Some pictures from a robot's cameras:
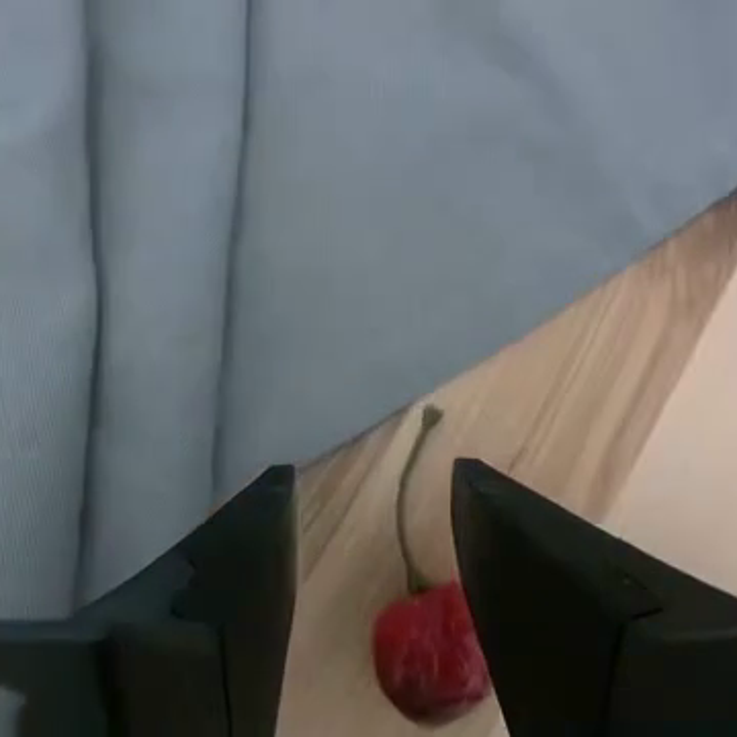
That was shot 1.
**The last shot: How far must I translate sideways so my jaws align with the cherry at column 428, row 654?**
1.1 cm right.

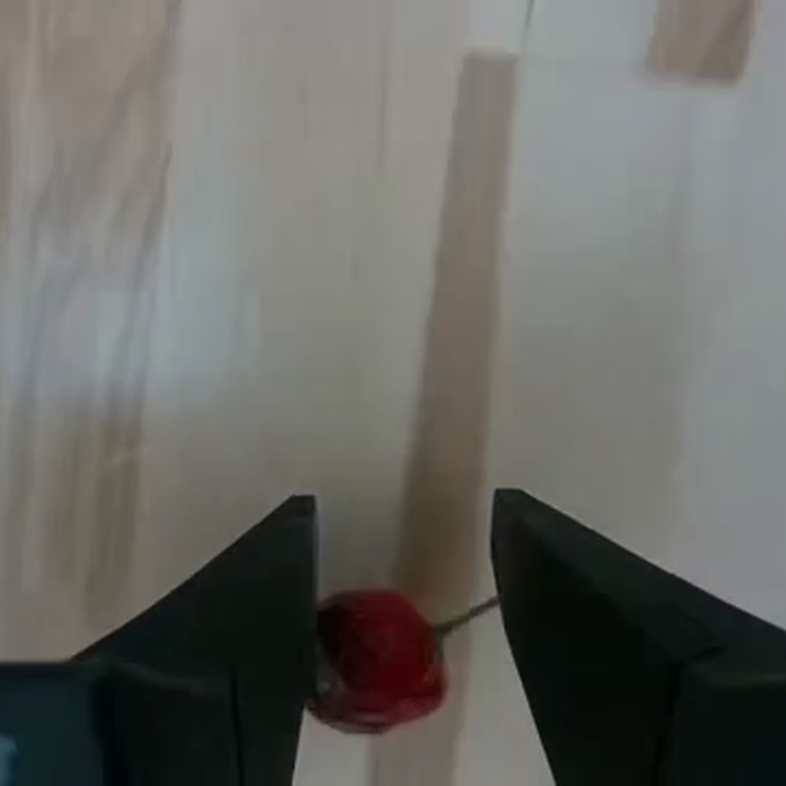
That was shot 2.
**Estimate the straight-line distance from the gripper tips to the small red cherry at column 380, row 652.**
1.9 cm.

